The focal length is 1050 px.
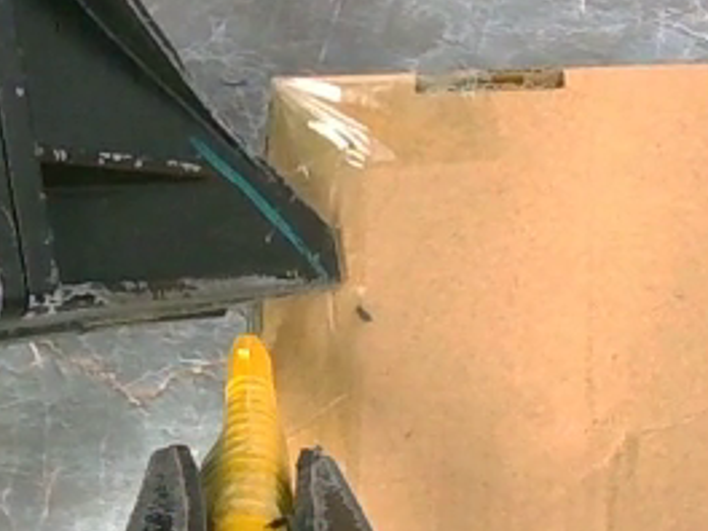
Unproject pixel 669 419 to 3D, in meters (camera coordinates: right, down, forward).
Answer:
(0.070, 0.035, 0.238)

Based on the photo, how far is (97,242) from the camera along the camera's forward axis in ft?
0.577

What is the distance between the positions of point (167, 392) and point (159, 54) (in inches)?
4.29

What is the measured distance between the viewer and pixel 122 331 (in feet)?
0.898

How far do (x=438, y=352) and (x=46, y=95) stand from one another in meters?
0.108

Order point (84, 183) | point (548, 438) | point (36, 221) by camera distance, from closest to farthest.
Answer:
point (36, 221) → point (84, 183) → point (548, 438)

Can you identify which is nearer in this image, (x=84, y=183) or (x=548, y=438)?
(x=84, y=183)

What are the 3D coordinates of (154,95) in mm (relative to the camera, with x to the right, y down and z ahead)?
(-36, -30, 190)

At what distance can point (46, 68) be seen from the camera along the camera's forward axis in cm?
17.4

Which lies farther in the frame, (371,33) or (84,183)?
(371,33)

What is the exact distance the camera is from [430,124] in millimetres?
247

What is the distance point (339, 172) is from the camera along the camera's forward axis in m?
0.244

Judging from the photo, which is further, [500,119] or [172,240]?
[500,119]

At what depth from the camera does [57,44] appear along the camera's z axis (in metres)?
0.177

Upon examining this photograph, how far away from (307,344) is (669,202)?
88 mm

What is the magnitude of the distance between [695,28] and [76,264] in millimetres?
174

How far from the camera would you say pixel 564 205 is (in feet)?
0.803

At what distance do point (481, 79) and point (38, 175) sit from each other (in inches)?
5.00

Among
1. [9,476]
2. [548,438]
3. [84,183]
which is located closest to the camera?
[84,183]

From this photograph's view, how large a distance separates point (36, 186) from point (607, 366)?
14.0 cm

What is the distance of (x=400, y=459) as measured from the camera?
9.34 inches

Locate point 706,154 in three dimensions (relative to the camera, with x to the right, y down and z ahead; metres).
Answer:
(0.080, -0.025, 0.247)

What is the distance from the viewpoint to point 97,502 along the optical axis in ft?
0.868
